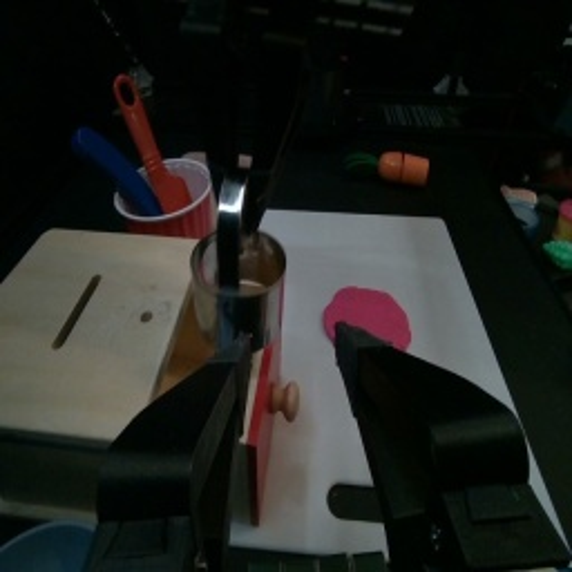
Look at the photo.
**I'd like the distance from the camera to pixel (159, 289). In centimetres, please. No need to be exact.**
around 26 cm

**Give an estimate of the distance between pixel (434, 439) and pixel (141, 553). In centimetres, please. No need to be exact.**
around 6 cm

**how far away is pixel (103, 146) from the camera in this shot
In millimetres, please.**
around 313 mm

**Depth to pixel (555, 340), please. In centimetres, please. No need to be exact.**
around 39 cm

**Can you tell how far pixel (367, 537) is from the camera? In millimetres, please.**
around 255 mm

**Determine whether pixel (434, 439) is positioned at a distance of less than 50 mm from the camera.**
nope

